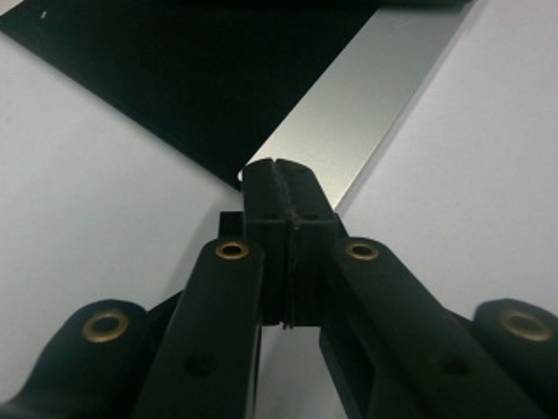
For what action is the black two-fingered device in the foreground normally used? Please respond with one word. Gripping
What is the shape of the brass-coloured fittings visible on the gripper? Circular, like rings
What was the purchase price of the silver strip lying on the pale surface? The photo cannot show its price.
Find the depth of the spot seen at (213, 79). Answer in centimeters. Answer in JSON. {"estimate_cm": 12.3}
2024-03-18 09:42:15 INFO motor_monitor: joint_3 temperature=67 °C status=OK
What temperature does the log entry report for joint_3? The log entry reports a temperature of 67 °C for joint_3.
